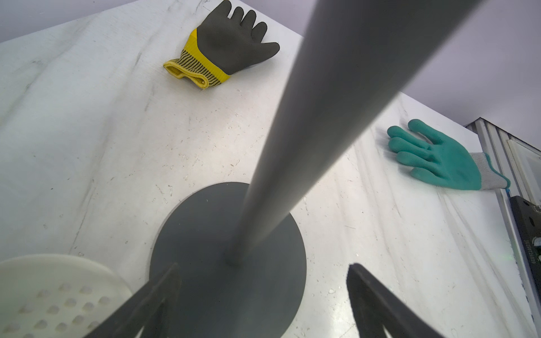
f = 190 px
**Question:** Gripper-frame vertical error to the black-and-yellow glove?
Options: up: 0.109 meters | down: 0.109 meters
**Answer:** up: 0.109 meters

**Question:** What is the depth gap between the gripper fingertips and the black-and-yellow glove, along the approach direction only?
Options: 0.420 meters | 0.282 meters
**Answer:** 0.282 meters

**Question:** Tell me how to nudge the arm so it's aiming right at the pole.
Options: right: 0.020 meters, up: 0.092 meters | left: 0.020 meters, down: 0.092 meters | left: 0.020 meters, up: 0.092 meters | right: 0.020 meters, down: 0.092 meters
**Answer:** right: 0.020 meters, up: 0.092 meters

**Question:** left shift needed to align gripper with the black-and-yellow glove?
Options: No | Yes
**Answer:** Yes

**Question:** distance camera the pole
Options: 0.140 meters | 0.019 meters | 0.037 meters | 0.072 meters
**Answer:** 0.037 meters

